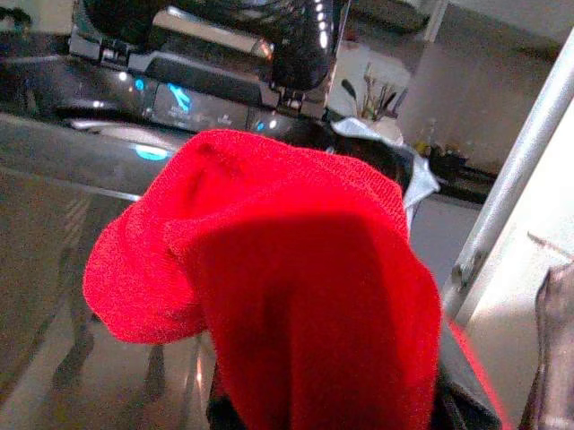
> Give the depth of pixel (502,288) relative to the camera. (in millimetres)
384
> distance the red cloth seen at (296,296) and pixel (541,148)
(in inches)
16.3
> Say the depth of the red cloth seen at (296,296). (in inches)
2.3
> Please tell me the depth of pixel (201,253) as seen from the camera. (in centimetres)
6.5
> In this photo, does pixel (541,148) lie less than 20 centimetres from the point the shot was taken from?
Nope
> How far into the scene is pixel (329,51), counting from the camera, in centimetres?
71.1
